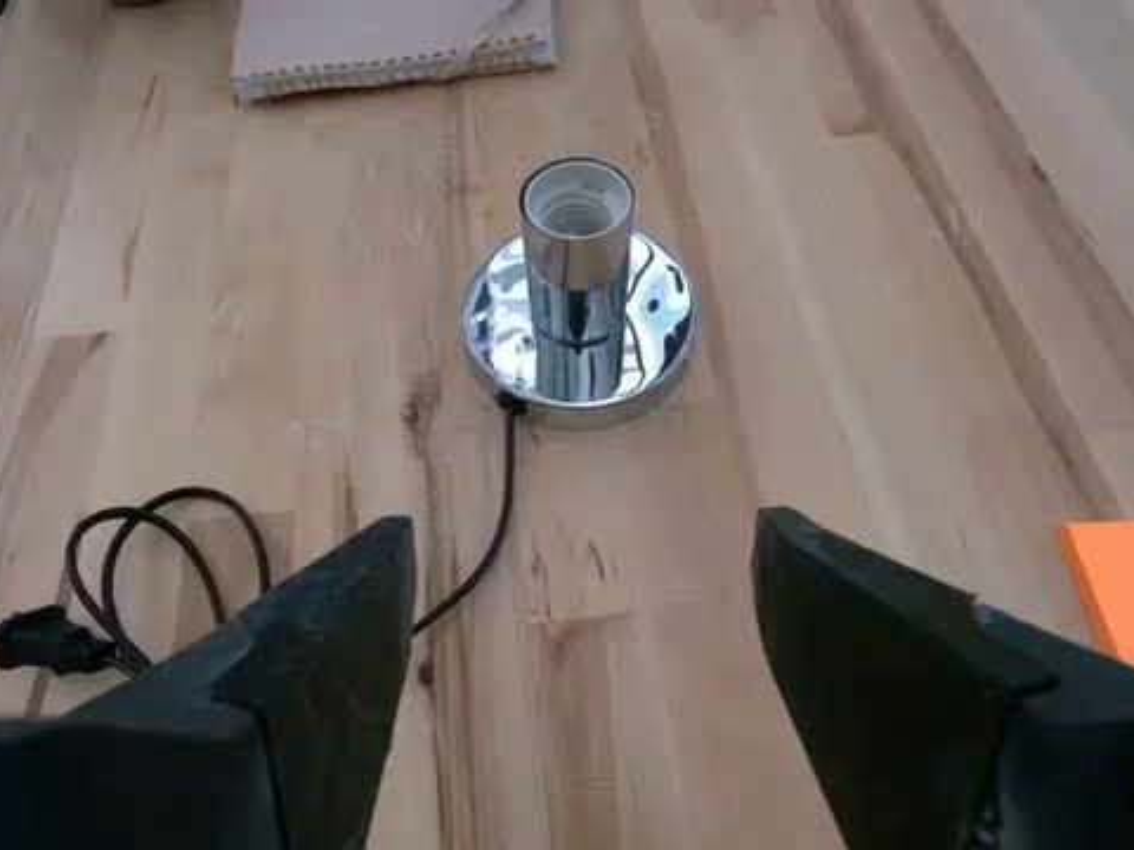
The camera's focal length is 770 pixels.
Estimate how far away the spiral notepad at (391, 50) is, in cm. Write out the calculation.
Actual size ≈ 19.1 cm
Endpoints: (235, 50), (554, 50)
Size in pixels = 554 - 235 = 319 px
Distance = focal length × actual size / size in pixels = 770 × 19.1 / 319 = 46.1 cm
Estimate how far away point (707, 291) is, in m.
0.340
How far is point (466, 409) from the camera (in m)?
0.320
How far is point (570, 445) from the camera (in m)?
0.308
